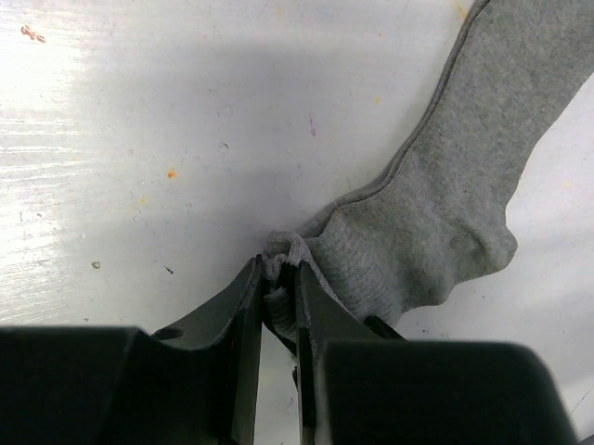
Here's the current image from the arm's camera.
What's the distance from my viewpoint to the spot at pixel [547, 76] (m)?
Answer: 0.181m
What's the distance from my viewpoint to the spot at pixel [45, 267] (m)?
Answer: 0.126m
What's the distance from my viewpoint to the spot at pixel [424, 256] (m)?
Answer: 0.182m
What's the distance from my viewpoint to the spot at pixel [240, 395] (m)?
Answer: 0.080m
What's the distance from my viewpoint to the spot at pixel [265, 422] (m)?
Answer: 0.190m
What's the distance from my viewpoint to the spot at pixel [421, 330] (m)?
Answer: 0.213m
